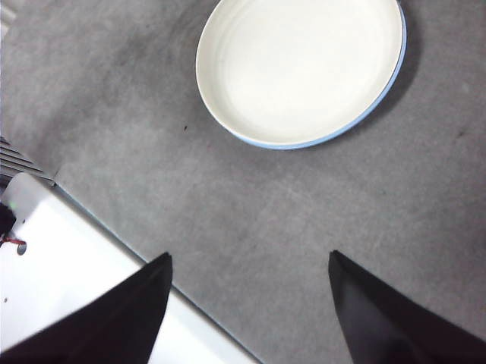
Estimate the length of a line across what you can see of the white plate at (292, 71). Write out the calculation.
True size ≈ 20.0 cm
Edge pixels: (197, 74), (396, 74)
Size in pixels = 396 - 197 = 199 px
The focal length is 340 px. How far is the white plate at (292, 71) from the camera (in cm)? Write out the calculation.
Depth = focal length · true size / size in pixels = 340 · 20.0 / 199 = 34.2 cm
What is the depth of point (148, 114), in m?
0.433
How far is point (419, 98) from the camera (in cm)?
30.2
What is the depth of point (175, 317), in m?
0.343
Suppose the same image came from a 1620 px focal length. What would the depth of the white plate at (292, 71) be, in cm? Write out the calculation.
Depth = focal length · true size / size in pixels = 1620 · 20.0 / 199 = 162.8 cm
